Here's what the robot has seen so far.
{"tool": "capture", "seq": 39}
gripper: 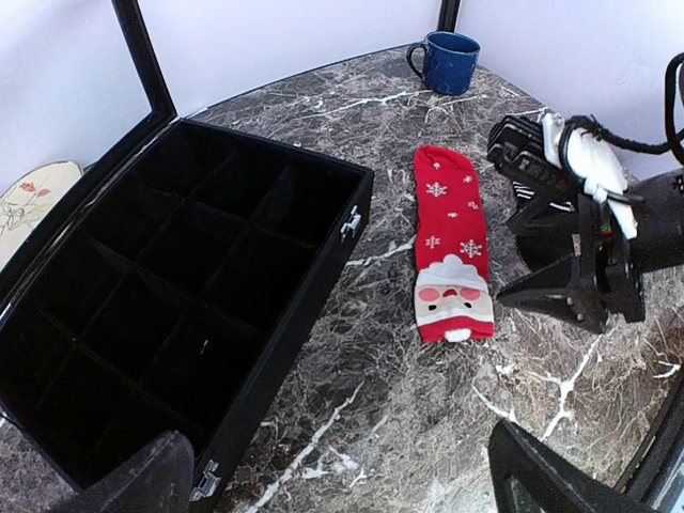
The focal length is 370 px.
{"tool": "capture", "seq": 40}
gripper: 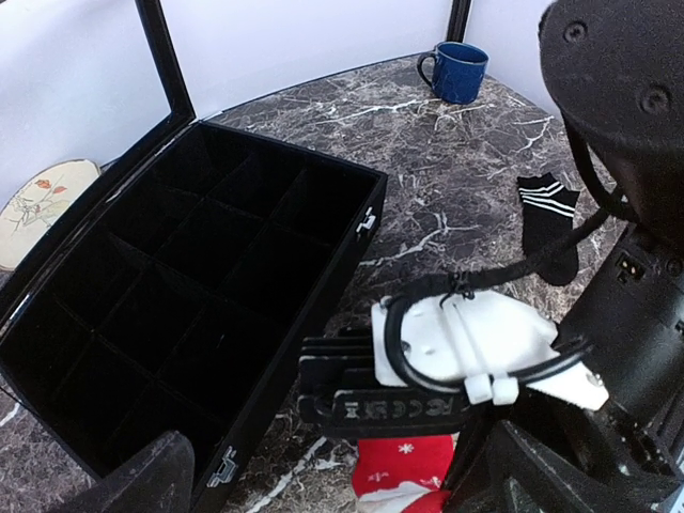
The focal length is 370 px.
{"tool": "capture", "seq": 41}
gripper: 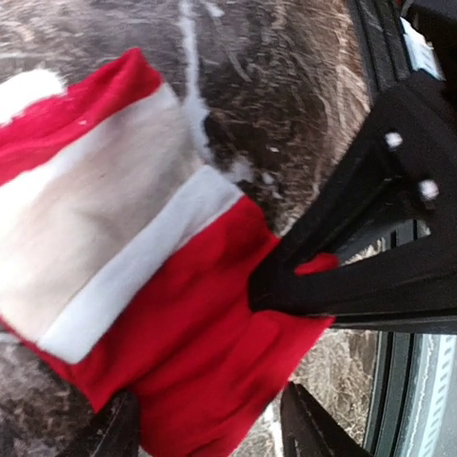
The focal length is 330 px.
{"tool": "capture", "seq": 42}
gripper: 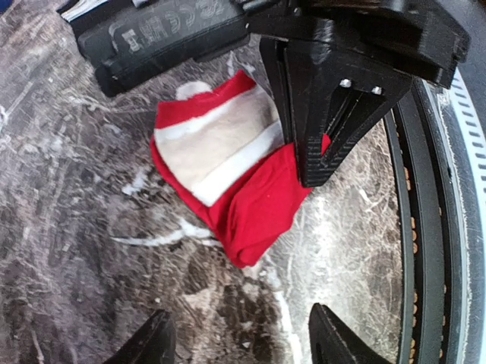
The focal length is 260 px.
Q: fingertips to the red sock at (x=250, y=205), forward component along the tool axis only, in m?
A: 0.043
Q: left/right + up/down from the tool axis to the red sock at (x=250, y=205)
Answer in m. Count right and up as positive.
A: [0.004, 0.029]
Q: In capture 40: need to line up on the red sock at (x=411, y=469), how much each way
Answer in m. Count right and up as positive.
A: [0.057, -0.157]
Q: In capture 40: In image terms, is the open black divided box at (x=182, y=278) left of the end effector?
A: Yes.
